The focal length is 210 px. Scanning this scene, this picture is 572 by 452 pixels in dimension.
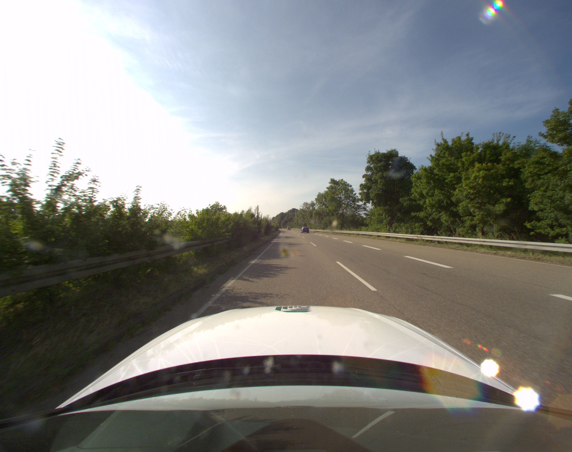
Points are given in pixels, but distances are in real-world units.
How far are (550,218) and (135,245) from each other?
16.6 metres

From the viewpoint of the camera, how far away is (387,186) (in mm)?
24376

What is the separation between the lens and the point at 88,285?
11.7ft

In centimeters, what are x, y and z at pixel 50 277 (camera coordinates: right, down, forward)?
(-338, 74, 303)

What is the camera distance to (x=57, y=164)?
346cm

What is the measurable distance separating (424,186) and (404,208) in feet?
13.7

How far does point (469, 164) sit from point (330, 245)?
12.0m

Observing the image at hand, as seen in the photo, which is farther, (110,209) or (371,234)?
(371,234)

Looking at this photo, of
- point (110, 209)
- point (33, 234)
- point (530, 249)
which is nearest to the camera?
point (33, 234)

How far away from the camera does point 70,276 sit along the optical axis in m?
3.28

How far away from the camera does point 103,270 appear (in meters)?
3.82

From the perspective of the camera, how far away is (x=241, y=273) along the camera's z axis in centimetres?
724

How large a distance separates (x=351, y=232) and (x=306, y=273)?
27645mm

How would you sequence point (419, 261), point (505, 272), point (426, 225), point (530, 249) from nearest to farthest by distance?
point (505, 272) → point (419, 261) → point (530, 249) → point (426, 225)

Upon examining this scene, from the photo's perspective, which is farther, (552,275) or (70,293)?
(552,275)

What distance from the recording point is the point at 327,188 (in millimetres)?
40699

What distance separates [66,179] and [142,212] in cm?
135

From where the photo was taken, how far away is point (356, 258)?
998cm

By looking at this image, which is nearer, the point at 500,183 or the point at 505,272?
the point at 505,272

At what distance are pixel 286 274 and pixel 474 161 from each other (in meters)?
17.3

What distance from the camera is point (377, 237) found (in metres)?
25.6

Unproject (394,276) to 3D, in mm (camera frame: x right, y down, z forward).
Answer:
(3141, 1541, 6451)

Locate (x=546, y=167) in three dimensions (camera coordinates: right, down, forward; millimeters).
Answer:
(12187, -2701, 10176)
